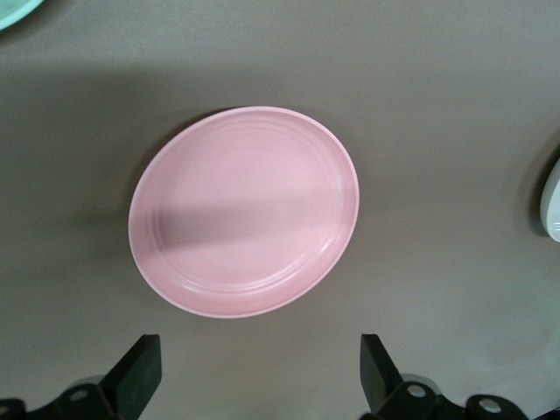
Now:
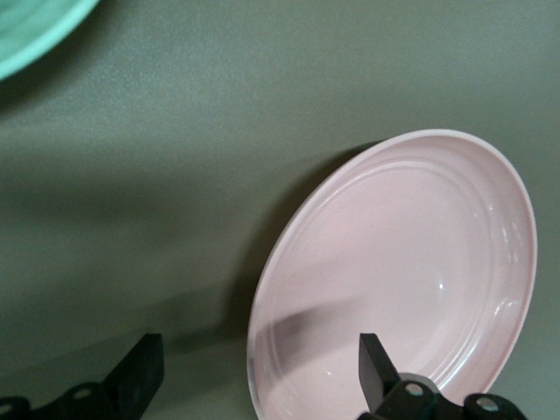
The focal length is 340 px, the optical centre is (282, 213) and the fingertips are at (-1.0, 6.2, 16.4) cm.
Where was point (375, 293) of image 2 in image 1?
[243, 210]
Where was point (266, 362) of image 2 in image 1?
[150, 238]
